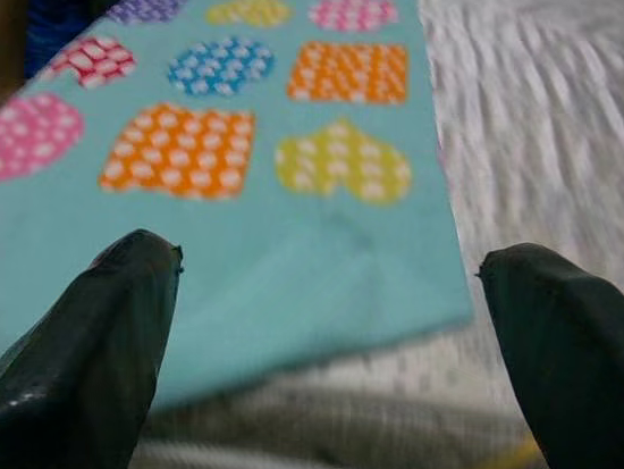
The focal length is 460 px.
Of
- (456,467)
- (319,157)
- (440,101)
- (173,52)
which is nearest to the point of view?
(456,467)

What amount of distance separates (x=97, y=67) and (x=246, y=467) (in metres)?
0.486

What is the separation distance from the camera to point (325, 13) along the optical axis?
65.8cm

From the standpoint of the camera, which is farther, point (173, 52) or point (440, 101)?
point (173, 52)

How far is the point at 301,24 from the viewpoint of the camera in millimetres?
635

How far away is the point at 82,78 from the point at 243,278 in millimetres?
367

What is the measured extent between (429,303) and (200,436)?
179mm

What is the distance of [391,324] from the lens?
310mm

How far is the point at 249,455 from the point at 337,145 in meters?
0.279

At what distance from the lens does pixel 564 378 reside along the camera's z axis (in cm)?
7.5

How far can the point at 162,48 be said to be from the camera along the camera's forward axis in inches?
23.13

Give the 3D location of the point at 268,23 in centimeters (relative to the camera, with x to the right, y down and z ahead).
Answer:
(-6.1, -29.2, 63.9)

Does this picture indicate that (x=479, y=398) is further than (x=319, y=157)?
No

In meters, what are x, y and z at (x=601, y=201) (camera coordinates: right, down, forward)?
(0.247, -0.028, 0.401)

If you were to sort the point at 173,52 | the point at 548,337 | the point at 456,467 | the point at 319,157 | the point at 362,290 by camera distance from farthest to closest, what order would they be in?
the point at 173,52 → the point at 319,157 → the point at 362,290 → the point at 456,467 → the point at 548,337

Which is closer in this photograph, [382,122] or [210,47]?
[382,122]

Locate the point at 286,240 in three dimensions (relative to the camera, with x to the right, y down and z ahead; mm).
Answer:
(-20, 5, 361)

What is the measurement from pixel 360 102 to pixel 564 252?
25.1 centimetres

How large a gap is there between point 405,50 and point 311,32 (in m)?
0.128

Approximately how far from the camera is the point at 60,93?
1.671 ft

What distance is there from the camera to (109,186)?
40.4 centimetres

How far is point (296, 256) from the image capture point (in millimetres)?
350

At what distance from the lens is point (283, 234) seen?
36.5cm
